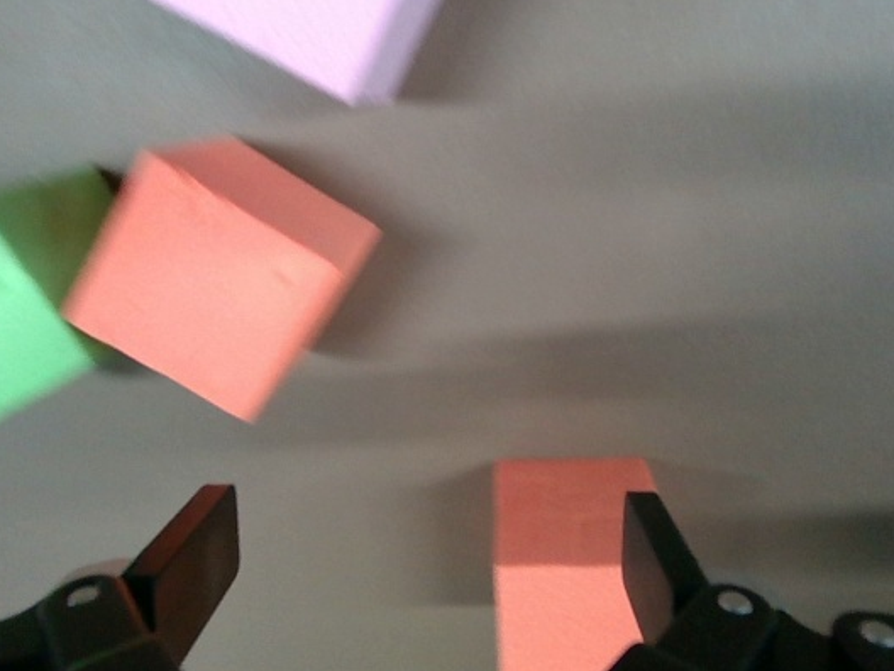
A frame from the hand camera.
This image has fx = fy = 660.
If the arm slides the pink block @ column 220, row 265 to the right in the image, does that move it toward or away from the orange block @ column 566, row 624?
toward

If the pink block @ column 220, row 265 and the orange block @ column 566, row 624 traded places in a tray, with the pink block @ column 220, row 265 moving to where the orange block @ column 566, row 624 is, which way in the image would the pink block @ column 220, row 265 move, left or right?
right

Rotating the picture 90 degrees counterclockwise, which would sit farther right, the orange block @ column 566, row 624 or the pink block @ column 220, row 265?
the orange block

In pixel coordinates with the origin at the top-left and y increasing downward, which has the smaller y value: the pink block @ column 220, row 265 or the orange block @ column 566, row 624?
the pink block

